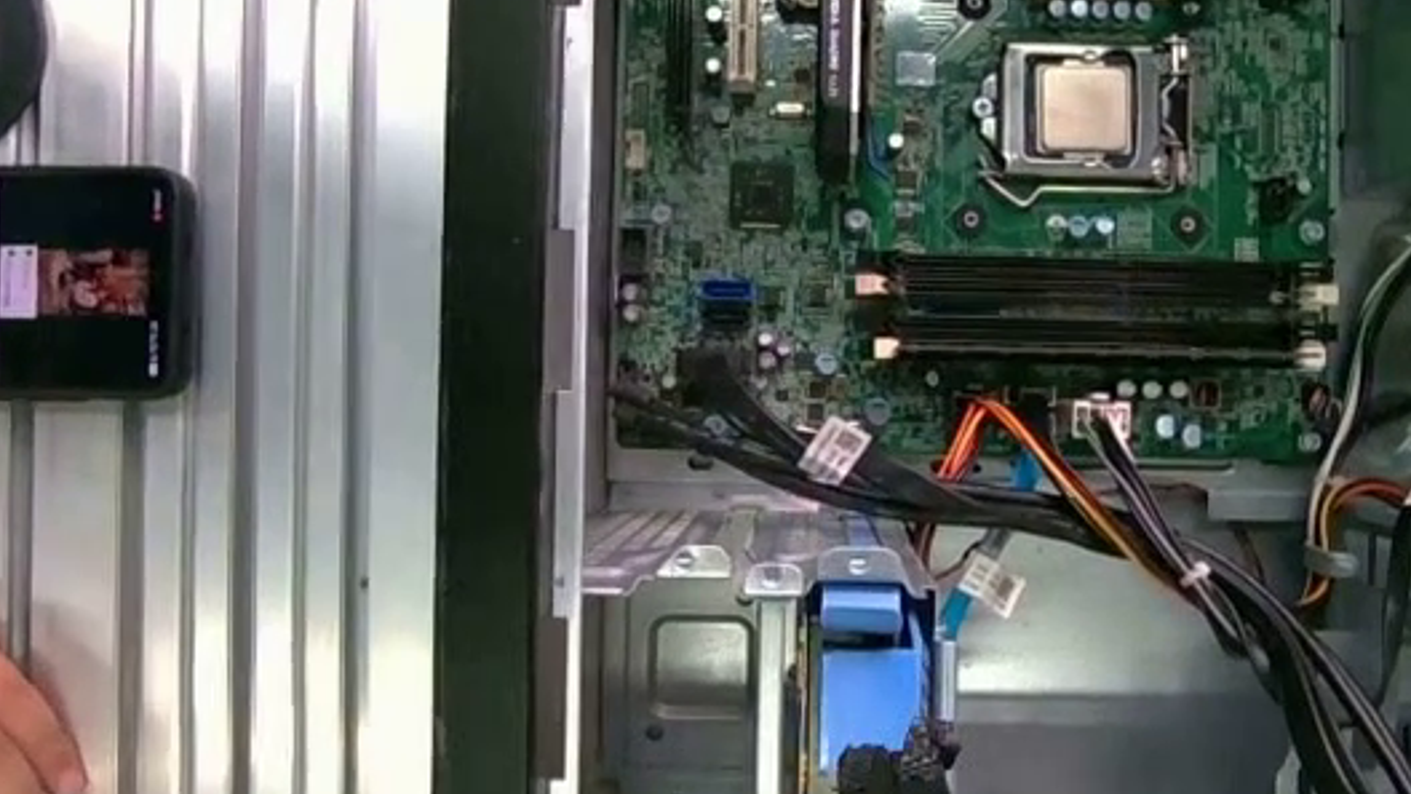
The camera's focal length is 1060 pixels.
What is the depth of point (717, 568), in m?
0.22
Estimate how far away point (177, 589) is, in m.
0.37
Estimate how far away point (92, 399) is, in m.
0.36
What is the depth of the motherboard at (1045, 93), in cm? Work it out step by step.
Real size ≈ 24.3 cm
Endpoints: (624, 87), (1333, 98)
Size in the image = √((1333 − 624)² + (98 − 87)²) = 709 px
Depth = focal length × real size / size in the image = 1060 × 24.3 / 709 = 36.3 cm
